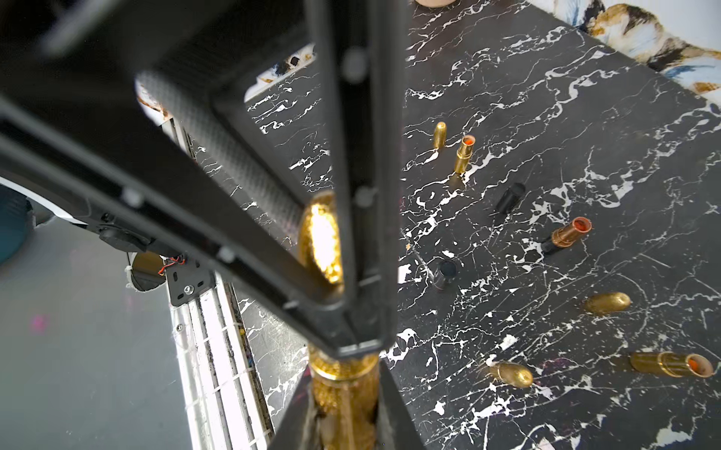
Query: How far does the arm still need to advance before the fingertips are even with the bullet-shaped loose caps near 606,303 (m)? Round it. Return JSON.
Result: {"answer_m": 0.14}
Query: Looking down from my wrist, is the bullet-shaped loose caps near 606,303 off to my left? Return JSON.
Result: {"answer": false}
